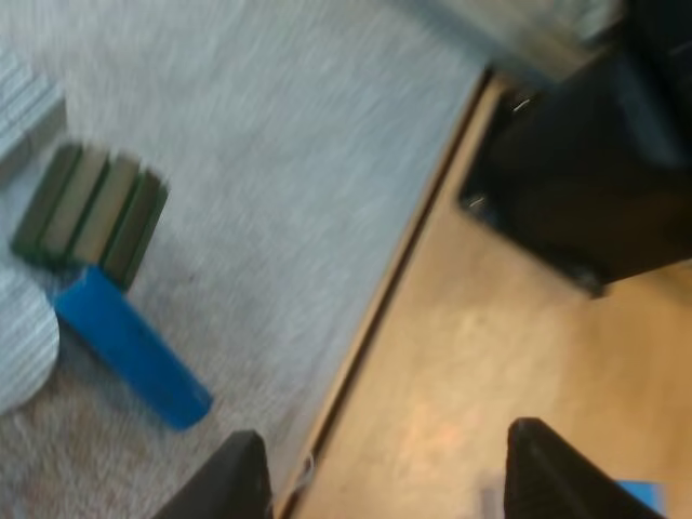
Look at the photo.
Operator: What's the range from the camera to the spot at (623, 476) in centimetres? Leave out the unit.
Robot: 31.0
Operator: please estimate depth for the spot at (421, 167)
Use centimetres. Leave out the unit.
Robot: 30.8
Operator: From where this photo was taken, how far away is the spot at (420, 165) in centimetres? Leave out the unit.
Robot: 30.7
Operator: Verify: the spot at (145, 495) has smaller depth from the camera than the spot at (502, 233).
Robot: yes
